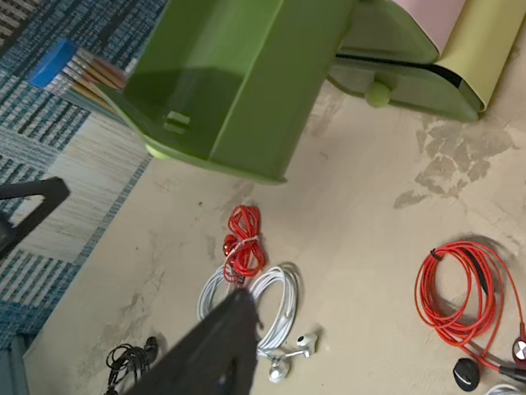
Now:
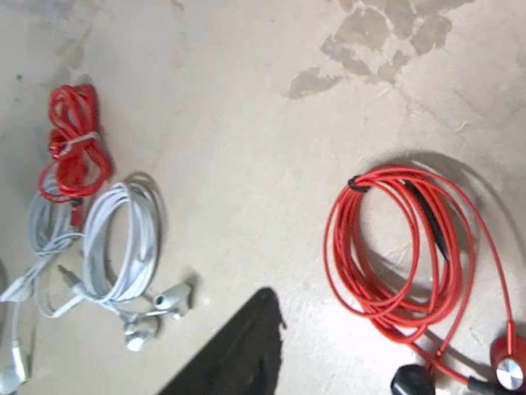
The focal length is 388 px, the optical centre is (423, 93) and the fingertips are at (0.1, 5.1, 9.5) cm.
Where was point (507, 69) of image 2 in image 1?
[520, 188]
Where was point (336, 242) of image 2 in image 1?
[421, 288]
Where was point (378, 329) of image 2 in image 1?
[443, 339]
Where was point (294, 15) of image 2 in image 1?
[400, 161]
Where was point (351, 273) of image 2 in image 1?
[429, 307]
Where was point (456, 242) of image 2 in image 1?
[493, 285]
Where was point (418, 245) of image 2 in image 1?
[470, 287]
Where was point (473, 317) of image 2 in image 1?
[502, 331]
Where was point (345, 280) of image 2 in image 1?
[425, 311]
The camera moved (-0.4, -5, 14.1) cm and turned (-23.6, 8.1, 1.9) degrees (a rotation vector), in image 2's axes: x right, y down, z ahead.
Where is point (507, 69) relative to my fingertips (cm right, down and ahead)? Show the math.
In image 1: (520, 188)
Lens distortion: small, but non-square pixels can throw off triangulation
Depth by eye ≈ 15.7 cm
Right of the camera = (x - centre x) · depth / focal length = (507 - 423) · 15.7 / 388 = 3.4 cm
Down from the camera = (y - centre y) · depth / focal length = (69 - 93) · 15.7 / 388 = -1.0 cm
From the fingertips = (right, down, depth) - fingertips = (3.4, -1.0, 15.7) - (0.1, 5.1, 9.5) = (3.3, -6.1, 6.2) cm
Between the fingers? no
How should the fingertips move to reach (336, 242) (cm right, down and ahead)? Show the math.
In image 1: (421, 288)
Lens distortion: small
Without the rotation = (421, 288) rotated by (23.6, -8.1, -1.9) degrees = (372, 115)
Shift in y = 115 - 242 = -127 px
Pixels from centre = 115 - 93 = 22 px
Depth = (focal length · move down - pixels from centre · move ahead) / shift = (388 · (-5) - 22 · 14.1) / (-127) = (-1940 - 310.2) / (-127) = -2250.2 / (-127) = 17.7 cm
Right of the camera ≈ -3.9 cm
Down from the camera ≈ 6.3 cm
From the fingertips = (right, down, depth) - fingertips = (-3.9, 6.3, 17.7) - (0.1, 5.1, 9.5) = (-4.0, 1.2, 8.2) cm
Between the fingers? no
